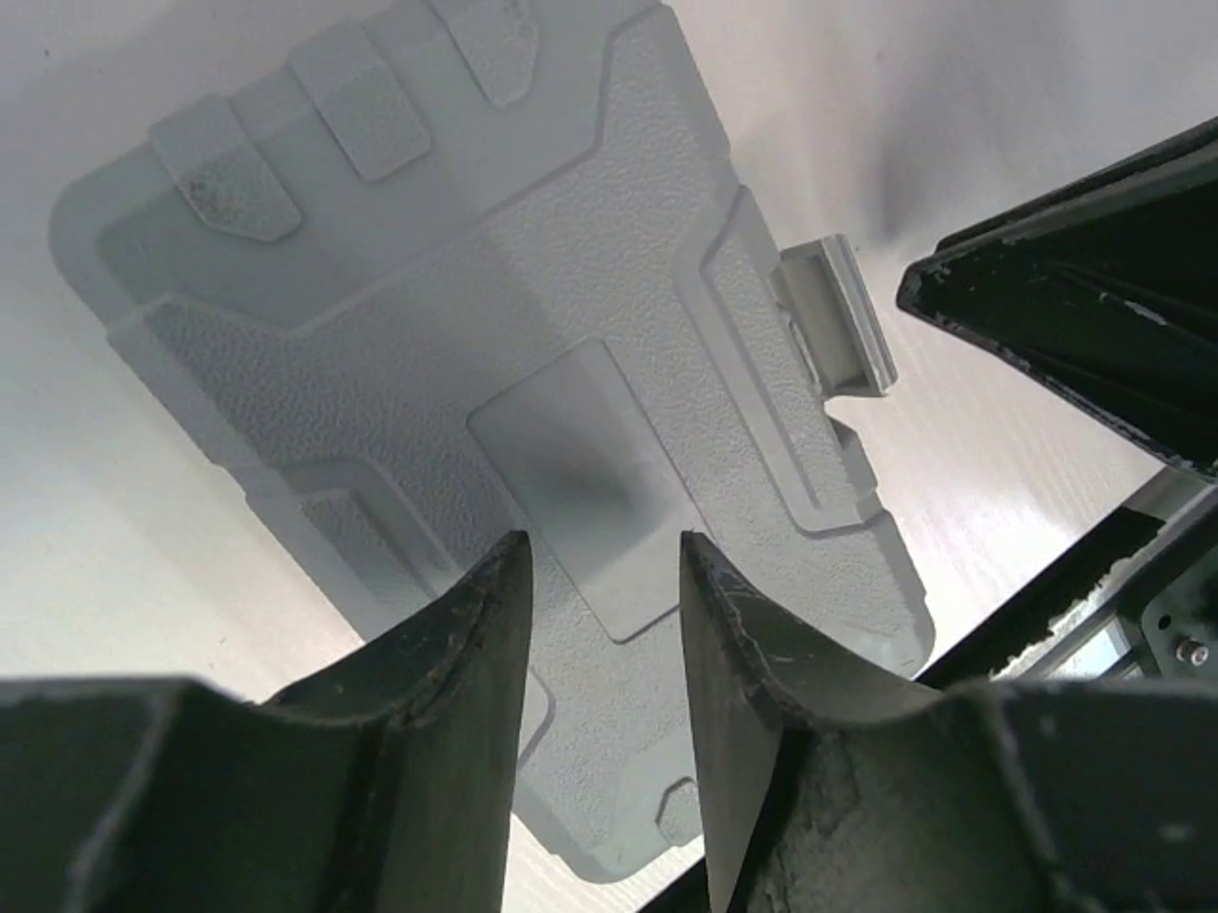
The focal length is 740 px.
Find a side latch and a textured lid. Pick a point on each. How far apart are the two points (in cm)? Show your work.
Side latch: pixel (840, 328), depth ≈ 17.2 cm
Textured lid: pixel (476, 305), depth ≈ 13.5 cm
Gap across the image ≈ 7.7 cm
Depth gap = 17.2 - 13.5 = 3.7 cm
Straight-line distance = sqrt(gap across the image^2 + depth gap^2) = sqrt(7.7^2 + 3.7^2) = 8.5 cm
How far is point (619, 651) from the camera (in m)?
0.17
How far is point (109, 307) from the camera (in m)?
0.12
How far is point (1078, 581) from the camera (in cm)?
26.9
